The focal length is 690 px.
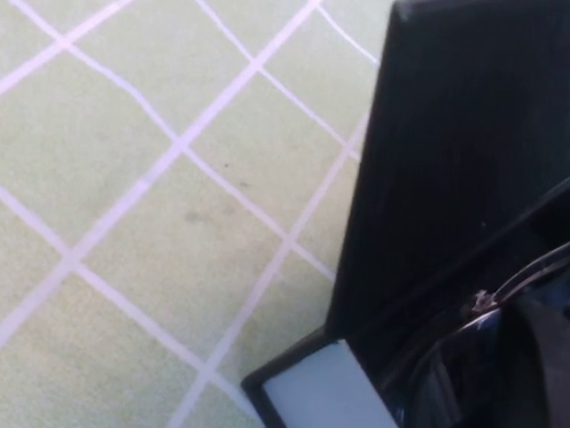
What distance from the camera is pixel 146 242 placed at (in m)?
0.162

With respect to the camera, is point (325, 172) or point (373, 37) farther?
point (373, 37)

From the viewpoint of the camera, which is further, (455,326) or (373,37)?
(373,37)

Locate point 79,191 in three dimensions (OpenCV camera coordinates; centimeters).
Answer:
(-4.7, -0.5, 15.8)

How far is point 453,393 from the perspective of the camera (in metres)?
0.163

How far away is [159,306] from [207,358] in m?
0.016

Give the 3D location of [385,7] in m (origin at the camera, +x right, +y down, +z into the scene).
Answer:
(0.039, -0.081, 0.270)

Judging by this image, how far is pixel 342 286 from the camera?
0.430ft

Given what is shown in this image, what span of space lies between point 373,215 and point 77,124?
0.264 ft

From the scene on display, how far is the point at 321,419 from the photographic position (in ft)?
0.471

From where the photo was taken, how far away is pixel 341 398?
138 mm

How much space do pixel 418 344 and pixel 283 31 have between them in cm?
11.4

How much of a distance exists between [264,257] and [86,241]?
0.047 m

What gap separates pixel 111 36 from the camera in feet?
0.608

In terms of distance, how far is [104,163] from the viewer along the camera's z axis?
0.542ft

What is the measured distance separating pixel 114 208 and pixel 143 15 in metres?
0.065

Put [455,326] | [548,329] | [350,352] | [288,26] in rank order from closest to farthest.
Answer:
[548,329]
[350,352]
[455,326]
[288,26]

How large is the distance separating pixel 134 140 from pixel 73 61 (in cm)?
2.5

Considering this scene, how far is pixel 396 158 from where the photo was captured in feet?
0.395

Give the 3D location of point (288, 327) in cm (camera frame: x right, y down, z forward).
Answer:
(0.1, 2.9, 17.4)

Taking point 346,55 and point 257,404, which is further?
point 346,55

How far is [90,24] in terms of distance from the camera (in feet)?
0.602

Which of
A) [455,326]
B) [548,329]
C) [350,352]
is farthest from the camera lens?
[455,326]
